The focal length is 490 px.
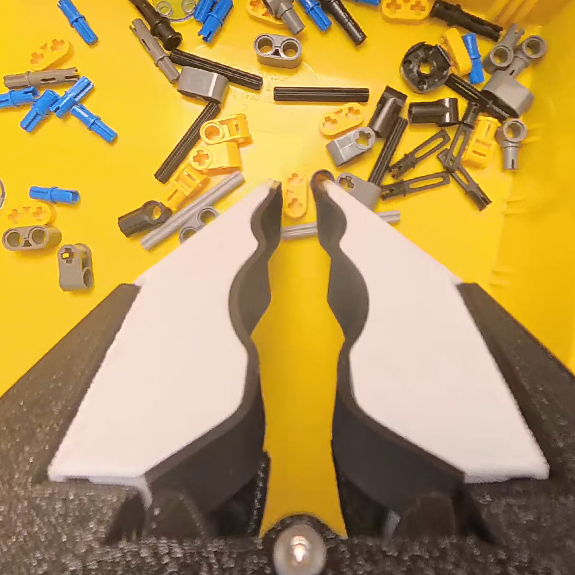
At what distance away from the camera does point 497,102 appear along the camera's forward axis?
151mm

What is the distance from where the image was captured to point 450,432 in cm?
7.0

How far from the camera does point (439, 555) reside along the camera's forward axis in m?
0.054

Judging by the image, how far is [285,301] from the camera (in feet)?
0.548

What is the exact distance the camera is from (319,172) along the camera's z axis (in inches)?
6.15

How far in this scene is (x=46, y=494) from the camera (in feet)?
0.214

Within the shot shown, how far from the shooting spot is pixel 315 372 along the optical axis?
0.556 feet

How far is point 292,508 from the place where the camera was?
0.576ft
